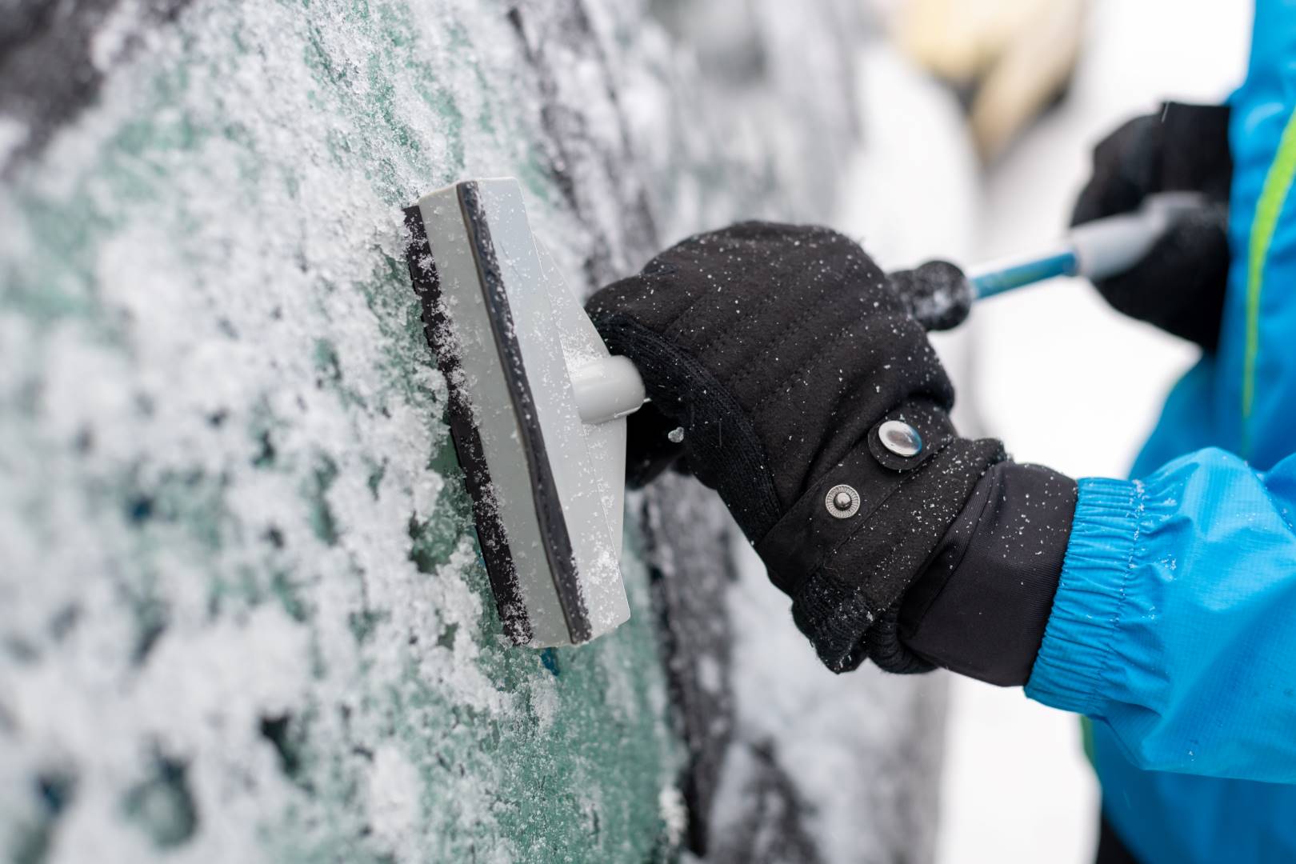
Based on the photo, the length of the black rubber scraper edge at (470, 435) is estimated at 6.7 inches.
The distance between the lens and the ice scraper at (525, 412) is 16.3 inches.
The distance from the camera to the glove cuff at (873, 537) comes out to 17.9 inches.
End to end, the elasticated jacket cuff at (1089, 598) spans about 3.7 inches.
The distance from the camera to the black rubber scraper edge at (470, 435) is 17.0 inches.
